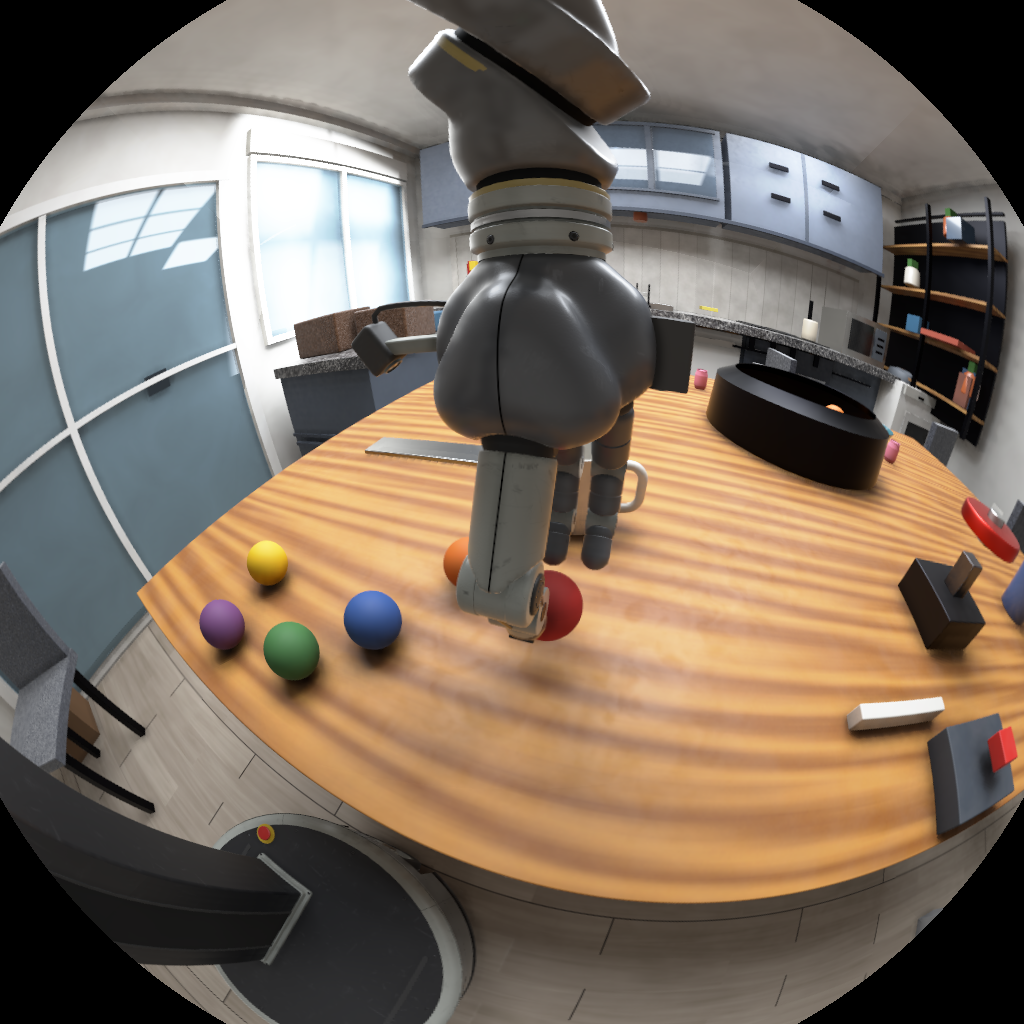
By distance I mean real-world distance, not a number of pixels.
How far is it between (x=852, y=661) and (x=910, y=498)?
610mm

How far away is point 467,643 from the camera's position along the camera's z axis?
0.279 meters

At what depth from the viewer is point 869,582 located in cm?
27.5

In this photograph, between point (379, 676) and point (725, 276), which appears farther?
point (725, 276)

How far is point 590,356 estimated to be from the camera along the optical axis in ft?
0.341

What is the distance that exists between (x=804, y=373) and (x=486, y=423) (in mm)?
2732

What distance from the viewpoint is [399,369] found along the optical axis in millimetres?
1580

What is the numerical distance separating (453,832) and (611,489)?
0.814 ft

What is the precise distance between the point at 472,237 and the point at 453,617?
0.924 ft

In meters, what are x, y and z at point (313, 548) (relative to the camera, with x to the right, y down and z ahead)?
(-0.243, 0.045, 0.385)

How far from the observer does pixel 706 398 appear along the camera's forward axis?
838mm

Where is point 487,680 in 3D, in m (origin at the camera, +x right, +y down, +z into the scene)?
(-0.019, 0.129, 0.250)

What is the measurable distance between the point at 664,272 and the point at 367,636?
3118 mm

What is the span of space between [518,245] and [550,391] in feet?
0.192

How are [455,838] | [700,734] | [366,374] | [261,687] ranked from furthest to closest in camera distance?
[366,374], [261,687], [700,734], [455,838]

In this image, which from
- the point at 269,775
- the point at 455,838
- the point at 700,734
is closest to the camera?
the point at 455,838

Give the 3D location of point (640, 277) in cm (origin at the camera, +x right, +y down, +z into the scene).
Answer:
(104.3, -190.4, 230.0)

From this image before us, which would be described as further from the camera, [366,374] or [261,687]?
[366,374]

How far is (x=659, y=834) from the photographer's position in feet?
0.462

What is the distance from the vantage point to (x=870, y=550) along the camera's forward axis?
0.318 m

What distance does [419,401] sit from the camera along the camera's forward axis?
0.842 metres

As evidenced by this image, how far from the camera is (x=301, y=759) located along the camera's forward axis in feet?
0.601

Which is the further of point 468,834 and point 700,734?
point 700,734
